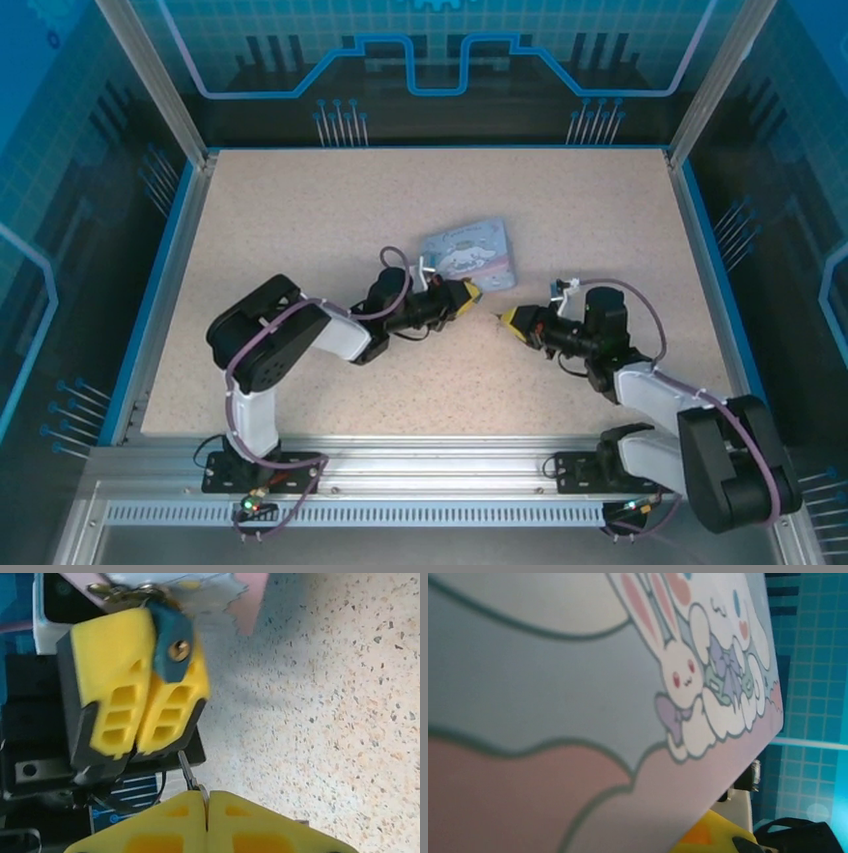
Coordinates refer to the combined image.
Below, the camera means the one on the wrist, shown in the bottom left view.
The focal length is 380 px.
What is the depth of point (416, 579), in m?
0.145
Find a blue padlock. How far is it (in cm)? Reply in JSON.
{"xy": [170, 633], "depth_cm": 13.0}
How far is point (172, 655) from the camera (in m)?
0.134
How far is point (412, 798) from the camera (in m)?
0.158
